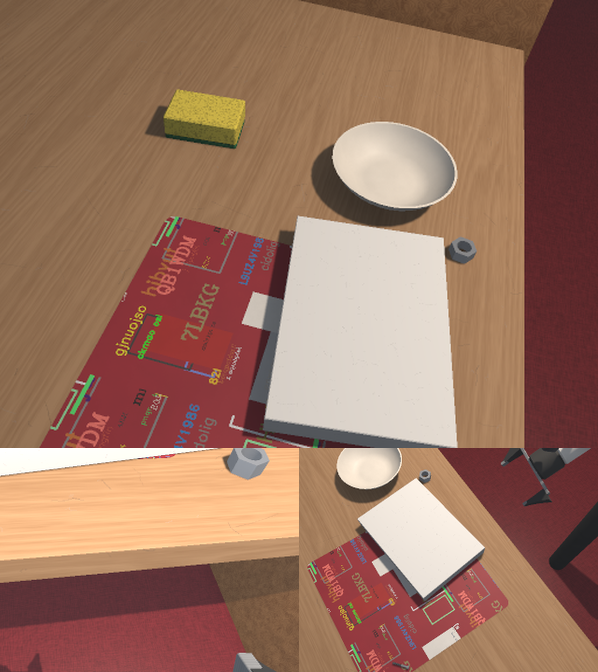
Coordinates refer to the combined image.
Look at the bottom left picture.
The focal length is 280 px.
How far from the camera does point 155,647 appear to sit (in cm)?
102.5

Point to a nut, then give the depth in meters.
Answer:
(246, 465), 0.244 meters

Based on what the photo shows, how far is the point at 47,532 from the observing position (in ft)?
0.584

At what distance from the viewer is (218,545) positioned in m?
0.208

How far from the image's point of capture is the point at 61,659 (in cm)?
91.9

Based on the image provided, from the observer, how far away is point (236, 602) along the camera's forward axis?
3.721 ft

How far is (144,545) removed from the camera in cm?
18.9

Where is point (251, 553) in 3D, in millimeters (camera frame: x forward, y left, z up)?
(231, -76, 4)

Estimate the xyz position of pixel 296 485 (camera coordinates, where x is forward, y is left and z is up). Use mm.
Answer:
(260, -118, 60)

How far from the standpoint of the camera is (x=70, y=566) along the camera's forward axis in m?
0.184

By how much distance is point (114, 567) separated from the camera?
198mm
